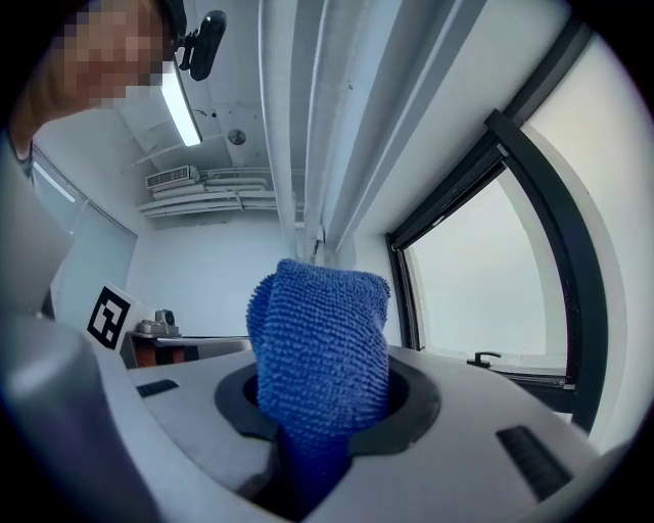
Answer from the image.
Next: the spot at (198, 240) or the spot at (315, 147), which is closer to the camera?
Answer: spot at (315, 147)
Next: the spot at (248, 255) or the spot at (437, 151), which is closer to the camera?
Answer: spot at (437, 151)
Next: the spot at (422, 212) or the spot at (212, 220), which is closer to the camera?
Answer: spot at (422, 212)
